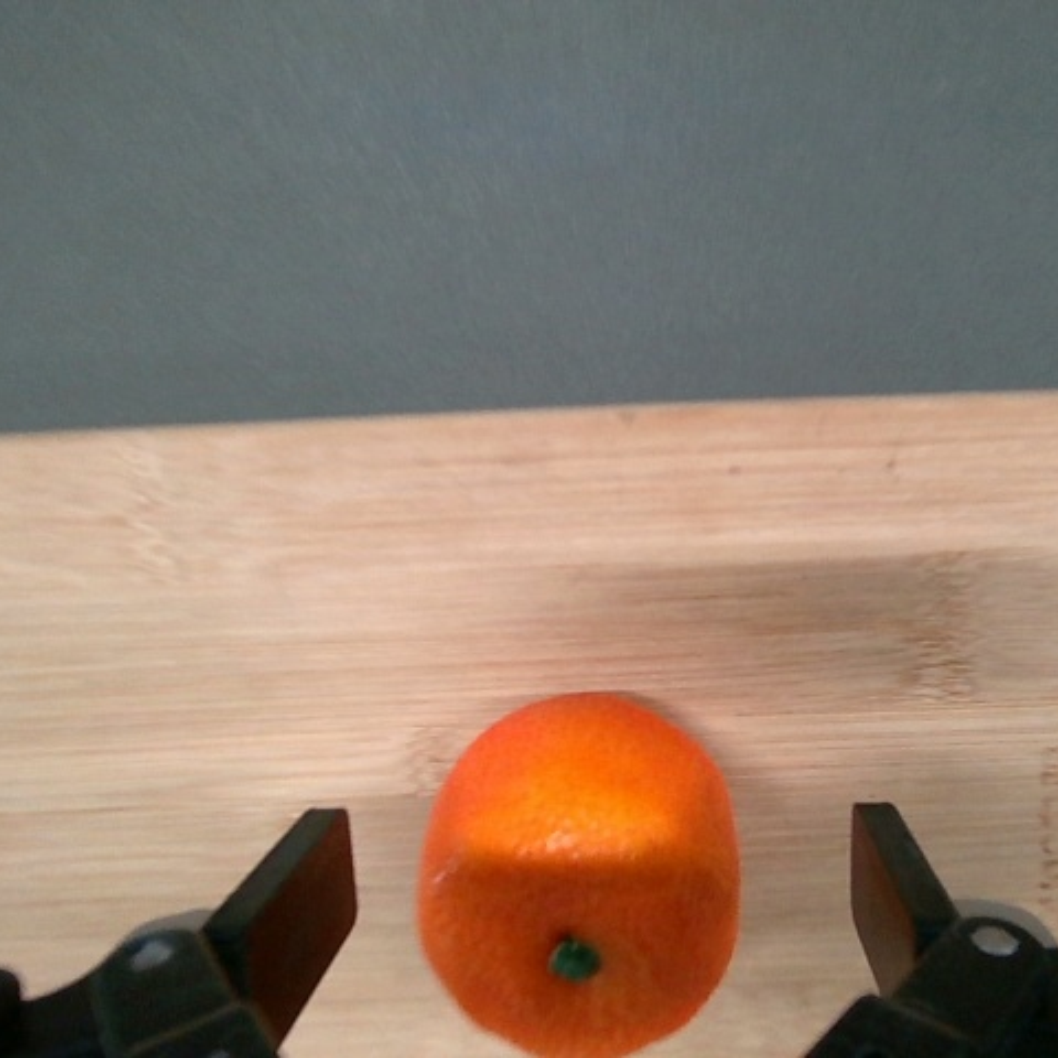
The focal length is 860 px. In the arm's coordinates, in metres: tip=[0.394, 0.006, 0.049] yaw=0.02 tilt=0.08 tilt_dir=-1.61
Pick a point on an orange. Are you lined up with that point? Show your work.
Orange: at (580, 860)
Spot straight below the gripper: (605, 861)
Offset right in the image: about -0.004 m
Offset up in the image: about 0.004 m
Image right, in the arm's axes = (cos(yaw), sin(yaw)) = (cos(0.02), sin(0.02)) = (1.000, 0.020)
Image up, in the arm's axes = (-sin(yaw), cos(yaw)) = (-0.020, 1.000)
Move = offset right * image right + offset up * image up = -0.004 * (1.000, 0.020) + 0.004 * (-0.020, 1.000) = (-0.004, 0.004) m
New position = tip + move = (0.394, 0.006) + (-0.004, 0.004) = (0.390, 0.010) m
Distance to move = sqrt((-0.004)^2 + 0.004^2) = 0.006 m
Lined up (within 0.02 m)? 0.006 < 0.02, so yes
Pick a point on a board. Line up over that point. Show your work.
Board: at (904, 600)
Spot straight below the gripper: (605, 861)
Offset right in the image: about 0.069 m
Offset up in the image: about 0.041 m
Image right, in the arm's axes = (cos(yaw), sin(yaw)) = (cos(0.02), sin(0.02)) = (1.000, 0.020)
Image up, in the arm's axes = (-sin(yaw), cos(yaw)) = (-0.020, 1.000)
Move = offset right * image right + offset up * image up = 0.069 * (1.000, 0.020) + 0.041 * (-0.020, 1.000) = (0.068, 0.042) m
New position = tip + move = (0.394, 0.006) + (0.068, 0.042) = (0.462, 0.048) m
Distance to move = sqrt(0.068^2 + 0.042^2) = 0.080 m
Already lined up (within 0.02 m)? 0.080 >= 0.02, so no
